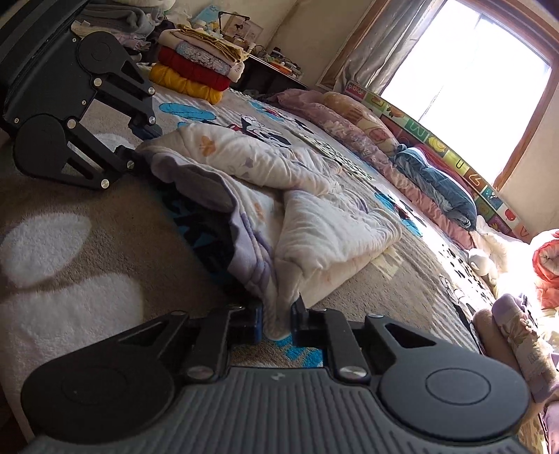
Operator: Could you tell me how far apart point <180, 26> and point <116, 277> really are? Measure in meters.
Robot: About 0.587 meters apart.
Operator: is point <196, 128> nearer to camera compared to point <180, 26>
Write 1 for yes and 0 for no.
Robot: 1
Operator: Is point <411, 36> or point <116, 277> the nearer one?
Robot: The closer one is point <116, 277>.
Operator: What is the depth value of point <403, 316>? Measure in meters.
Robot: 0.254 meters or so.
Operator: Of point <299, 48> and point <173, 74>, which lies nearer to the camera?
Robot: Point <173, 74> is closer.
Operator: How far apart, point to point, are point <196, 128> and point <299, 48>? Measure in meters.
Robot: Just about 2.267 meters.
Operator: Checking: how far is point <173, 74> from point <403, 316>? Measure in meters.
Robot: About 0.644 meters.
